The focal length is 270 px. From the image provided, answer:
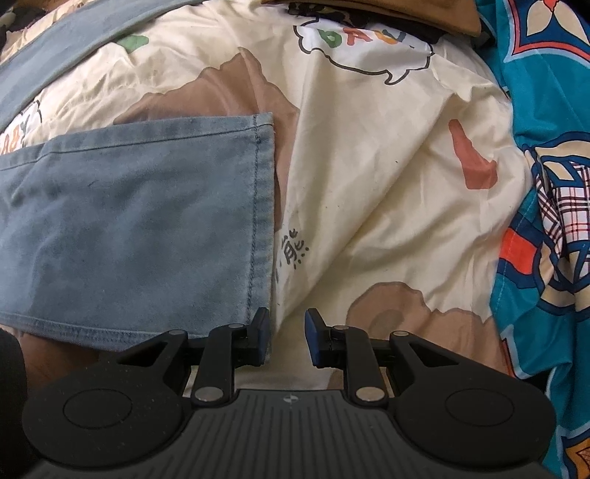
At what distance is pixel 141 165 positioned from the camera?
8.80 inches

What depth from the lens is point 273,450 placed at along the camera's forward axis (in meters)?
0.041

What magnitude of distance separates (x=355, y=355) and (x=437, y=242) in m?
0.186

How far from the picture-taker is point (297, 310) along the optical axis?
0.703 feet

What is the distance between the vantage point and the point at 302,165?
200 mm

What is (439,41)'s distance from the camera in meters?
0.246

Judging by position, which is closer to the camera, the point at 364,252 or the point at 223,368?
the point at 223,368

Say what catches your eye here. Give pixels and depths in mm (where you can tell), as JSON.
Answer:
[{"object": "brown garment", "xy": [387, 11]}, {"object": "cartoon-print sheet", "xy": [368, 184], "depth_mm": 209}, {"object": "teal patterned cloth", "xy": [545, 220]}]

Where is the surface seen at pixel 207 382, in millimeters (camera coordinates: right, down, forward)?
(-22, 34, 61)

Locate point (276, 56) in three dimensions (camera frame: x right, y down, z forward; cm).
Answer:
(-1.7, -19.5, 22.9)

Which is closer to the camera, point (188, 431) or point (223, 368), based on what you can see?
point (188, 431)

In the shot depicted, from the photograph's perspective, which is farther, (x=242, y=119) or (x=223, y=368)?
(x=242, y=119)

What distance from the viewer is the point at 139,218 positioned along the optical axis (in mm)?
217

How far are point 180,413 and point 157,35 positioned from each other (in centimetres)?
40.6

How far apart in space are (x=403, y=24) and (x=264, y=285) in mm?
344

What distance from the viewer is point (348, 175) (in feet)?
0.693

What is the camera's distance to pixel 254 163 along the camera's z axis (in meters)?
0.224

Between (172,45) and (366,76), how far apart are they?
224 mm
